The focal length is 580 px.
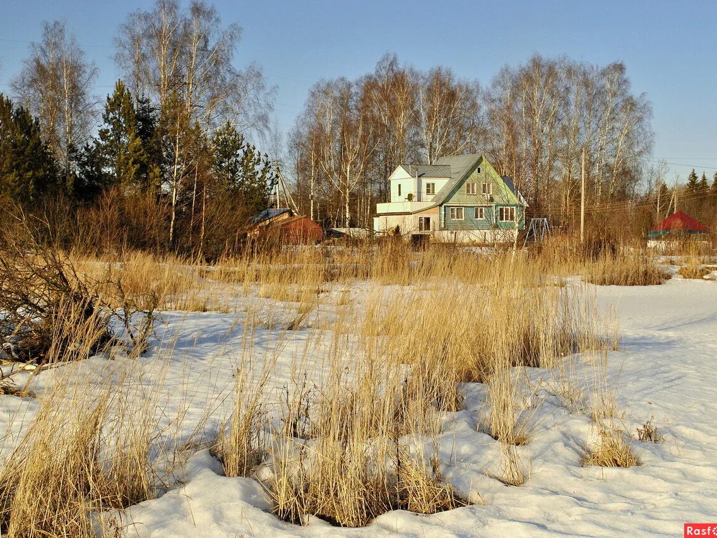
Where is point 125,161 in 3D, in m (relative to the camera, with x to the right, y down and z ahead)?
(-7.54, -3.49, 18.91)

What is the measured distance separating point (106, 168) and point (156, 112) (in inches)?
121

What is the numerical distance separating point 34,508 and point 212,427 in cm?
115

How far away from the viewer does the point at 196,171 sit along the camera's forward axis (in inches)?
723

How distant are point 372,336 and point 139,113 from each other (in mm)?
19584

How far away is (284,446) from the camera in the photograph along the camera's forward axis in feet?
9.76

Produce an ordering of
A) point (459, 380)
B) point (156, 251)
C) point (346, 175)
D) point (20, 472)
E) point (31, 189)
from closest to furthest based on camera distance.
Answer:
point (20, 472) < point (459, 380) < point (156, 251) < point (31, 189) < point (346, 175)

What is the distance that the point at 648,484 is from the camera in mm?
2807

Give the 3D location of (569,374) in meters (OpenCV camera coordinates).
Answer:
(1.75, 0.87, 4.77)

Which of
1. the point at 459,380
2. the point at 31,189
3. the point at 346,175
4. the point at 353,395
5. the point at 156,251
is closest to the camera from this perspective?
the point at 353,395

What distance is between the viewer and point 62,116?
89.4 feet

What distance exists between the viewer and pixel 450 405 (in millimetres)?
3874

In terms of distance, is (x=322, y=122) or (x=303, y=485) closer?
(x=303, y=485)

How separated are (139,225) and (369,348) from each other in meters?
13.7

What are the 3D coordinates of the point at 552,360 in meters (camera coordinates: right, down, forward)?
(1.69, 0.80, 5.04)

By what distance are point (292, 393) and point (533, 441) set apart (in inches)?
61.1

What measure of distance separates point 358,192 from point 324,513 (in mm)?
38040

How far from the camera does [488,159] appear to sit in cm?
4046

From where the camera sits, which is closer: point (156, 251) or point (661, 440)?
point (661, 440)

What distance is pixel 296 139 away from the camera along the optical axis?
145ft

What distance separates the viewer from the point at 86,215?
49.0 ft

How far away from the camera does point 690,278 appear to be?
14.9 m

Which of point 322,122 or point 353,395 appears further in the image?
point 322,122
